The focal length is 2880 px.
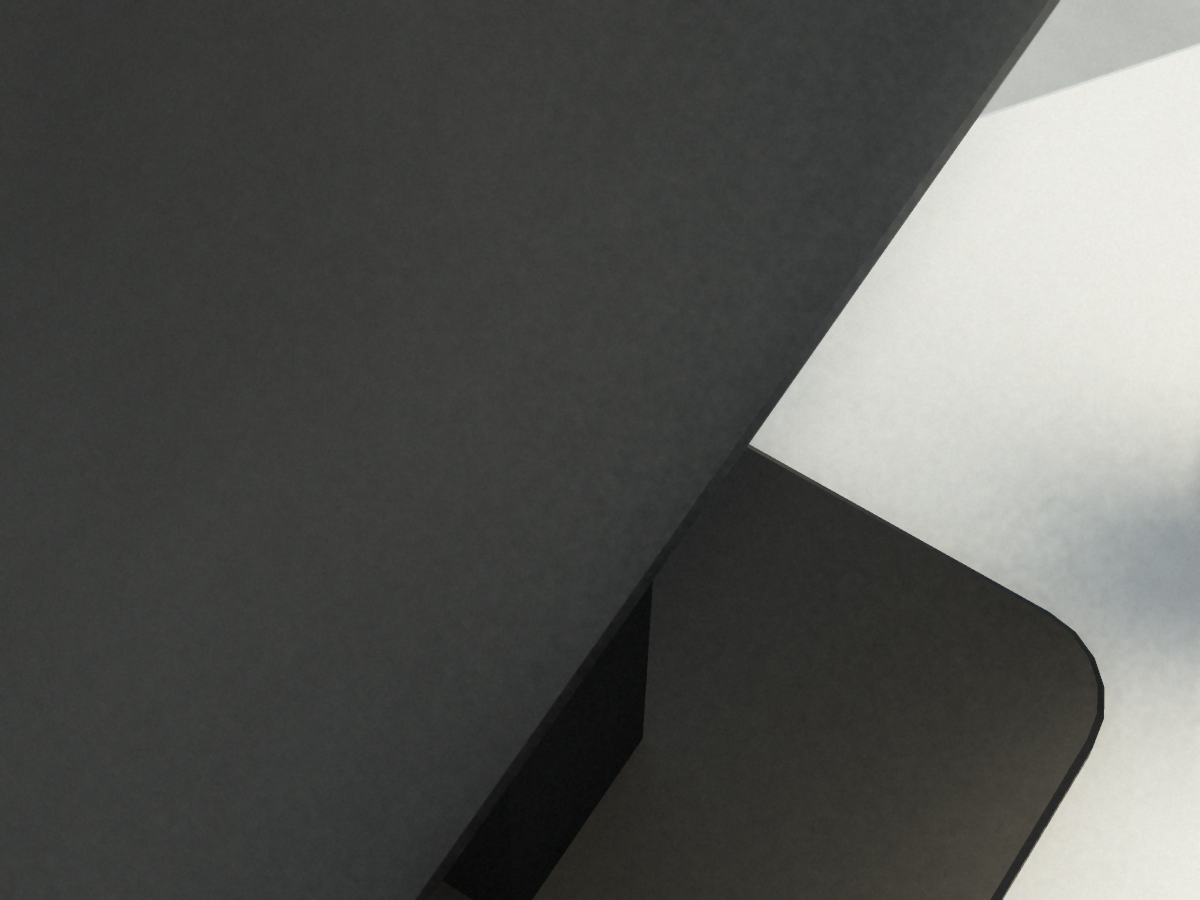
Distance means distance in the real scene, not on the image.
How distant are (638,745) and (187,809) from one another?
1.007ft

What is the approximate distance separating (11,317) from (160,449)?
4.8cm

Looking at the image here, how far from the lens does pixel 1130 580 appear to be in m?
0.712

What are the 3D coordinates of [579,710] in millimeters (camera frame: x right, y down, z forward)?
(-4, 55, 605)

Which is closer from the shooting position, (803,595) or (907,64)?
(907,64)

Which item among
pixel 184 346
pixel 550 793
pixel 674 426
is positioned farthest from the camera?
pixel 550 793

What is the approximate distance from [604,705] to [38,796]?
0.988 feet

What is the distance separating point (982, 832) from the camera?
66.9cm

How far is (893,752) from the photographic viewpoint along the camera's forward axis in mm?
679

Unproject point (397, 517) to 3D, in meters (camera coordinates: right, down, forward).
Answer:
(-0.028, 0.009, 0.396)

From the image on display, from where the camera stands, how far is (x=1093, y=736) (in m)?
0.683

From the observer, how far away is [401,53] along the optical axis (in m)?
0.315

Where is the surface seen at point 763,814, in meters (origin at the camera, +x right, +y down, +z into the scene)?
(0.038, 0.085, 0.671)

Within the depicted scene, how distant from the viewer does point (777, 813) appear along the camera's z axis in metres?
0.671

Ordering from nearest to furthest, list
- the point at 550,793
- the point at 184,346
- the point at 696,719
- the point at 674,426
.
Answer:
the point at 184,346
the point at 674,426
the point at 550,793
the point at 696,719

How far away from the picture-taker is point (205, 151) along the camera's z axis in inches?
11.16

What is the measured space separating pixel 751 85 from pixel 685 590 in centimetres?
27.0

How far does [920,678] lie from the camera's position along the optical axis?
68.8 cm

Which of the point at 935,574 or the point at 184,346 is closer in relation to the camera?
the point at 184,346

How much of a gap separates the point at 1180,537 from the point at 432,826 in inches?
11.10

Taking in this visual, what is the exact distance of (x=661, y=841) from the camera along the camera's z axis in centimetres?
66.7

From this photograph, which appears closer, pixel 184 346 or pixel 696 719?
pixel 184 346

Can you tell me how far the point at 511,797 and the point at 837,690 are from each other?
12.3 cm
